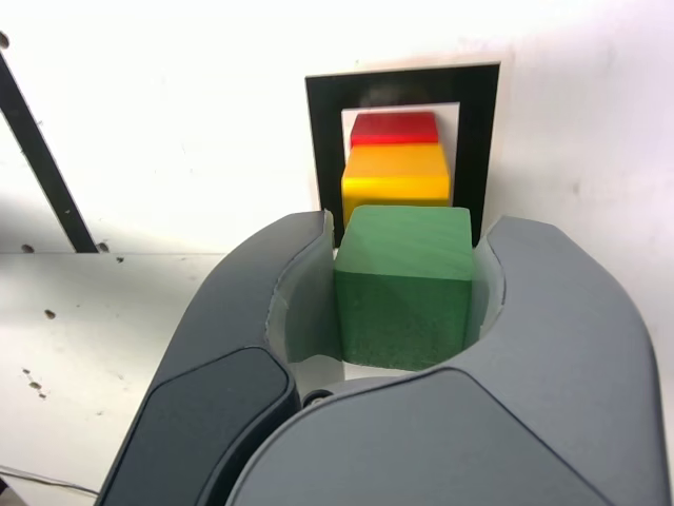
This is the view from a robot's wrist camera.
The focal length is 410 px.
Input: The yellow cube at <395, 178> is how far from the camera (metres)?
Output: Approximately 0.158 m
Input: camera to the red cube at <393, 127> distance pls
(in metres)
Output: Approximately 0.198 m
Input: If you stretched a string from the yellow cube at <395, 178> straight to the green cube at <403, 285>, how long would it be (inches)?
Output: Approximately 2.3 in
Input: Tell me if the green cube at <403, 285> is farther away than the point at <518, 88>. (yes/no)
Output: No
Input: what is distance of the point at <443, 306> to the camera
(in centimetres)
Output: Approximately 11.3 cm
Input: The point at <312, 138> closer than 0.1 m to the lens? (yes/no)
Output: No
